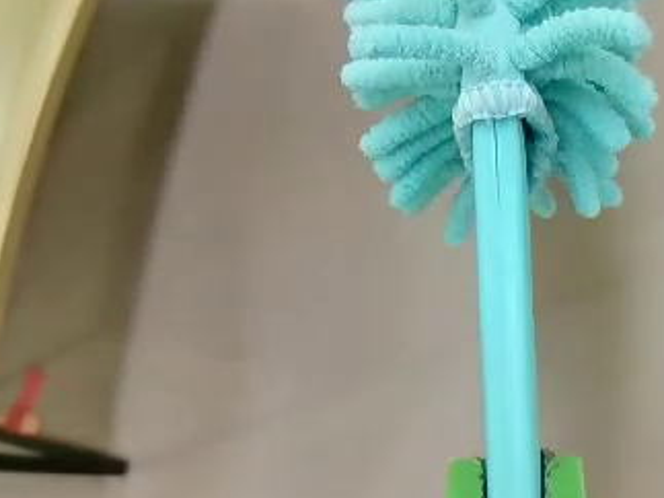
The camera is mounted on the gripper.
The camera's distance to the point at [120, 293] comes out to 539mm.
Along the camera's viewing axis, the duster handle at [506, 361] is 125mm out.
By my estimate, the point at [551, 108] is 142mm from the camera.
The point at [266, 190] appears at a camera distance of 524mm.
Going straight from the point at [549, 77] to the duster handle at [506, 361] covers 53mm.
